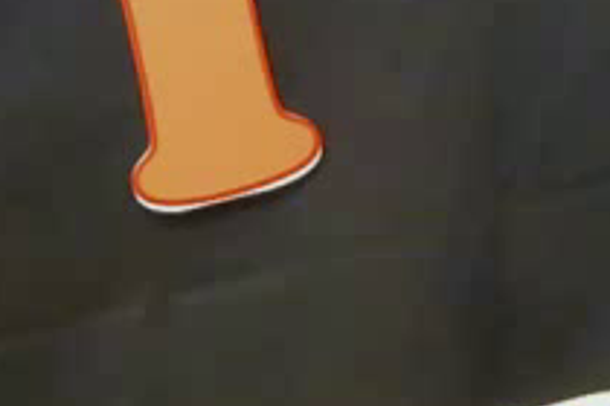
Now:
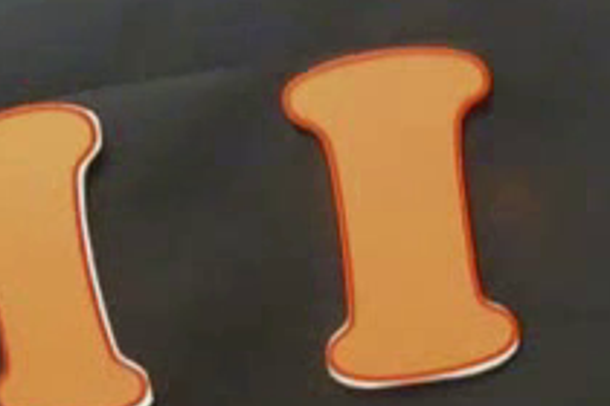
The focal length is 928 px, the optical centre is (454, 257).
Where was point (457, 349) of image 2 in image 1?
[262, 163]
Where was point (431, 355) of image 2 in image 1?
[237, 171]
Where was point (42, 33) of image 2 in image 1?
out of view
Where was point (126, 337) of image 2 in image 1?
out of view
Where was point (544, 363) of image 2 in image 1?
[349, 170]
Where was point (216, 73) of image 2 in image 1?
out of view
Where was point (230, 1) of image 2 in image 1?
out of view
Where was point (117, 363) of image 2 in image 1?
out of view
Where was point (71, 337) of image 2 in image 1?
out of view
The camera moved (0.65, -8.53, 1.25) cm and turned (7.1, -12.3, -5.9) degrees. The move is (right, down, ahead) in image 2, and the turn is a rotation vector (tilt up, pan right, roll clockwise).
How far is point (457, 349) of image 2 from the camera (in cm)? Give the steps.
In image 1: (262, 163)
Lens distortion: too large to triangulate
Estimated depth ≈ 79.6 cm
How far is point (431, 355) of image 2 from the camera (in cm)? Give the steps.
In image 1: (237, 171)
Lens distortion: too large to triangulate
Estimated depth ≈ 79.5 cm
